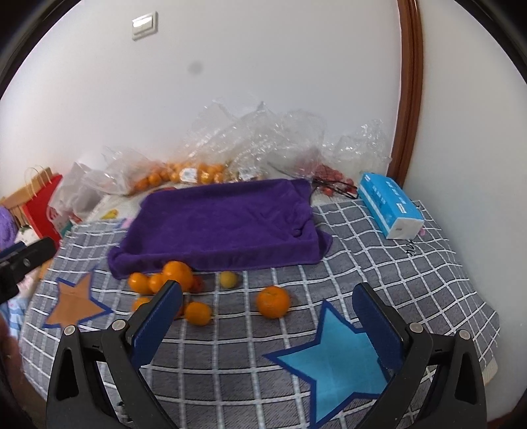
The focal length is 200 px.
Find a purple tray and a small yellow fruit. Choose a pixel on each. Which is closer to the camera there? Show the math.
Purple tray: at (221, 221), depth: about 38.2 cm
Small yellow fruit: at (228, 280), depth: about 26.7 cm
Depths: 26.7 < 38.2
Closer: small yellow fruit
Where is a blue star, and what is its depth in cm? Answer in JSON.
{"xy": [339, 363], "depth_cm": 18.2}
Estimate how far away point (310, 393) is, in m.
0.16
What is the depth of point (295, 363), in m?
0.19
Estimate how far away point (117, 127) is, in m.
0.47
